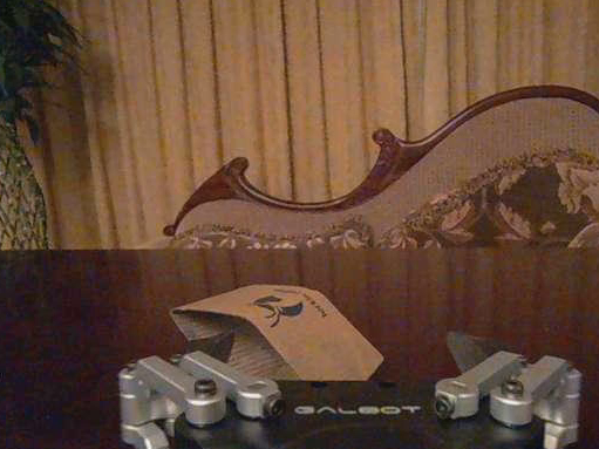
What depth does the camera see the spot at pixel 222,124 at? It's about 2.33 m away.
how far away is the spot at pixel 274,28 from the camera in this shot Depth: 2.17 m.
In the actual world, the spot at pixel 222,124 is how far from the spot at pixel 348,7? Looks like 0.82 m.
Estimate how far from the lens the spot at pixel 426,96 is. Approximately 2.04 m.
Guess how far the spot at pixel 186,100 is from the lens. The depth is 2.35 m.
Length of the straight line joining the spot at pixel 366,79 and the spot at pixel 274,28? Roughly 0.49 m.
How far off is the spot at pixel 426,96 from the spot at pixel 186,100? approx 1.18 m
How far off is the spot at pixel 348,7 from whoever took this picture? I'd say 2.07 m.
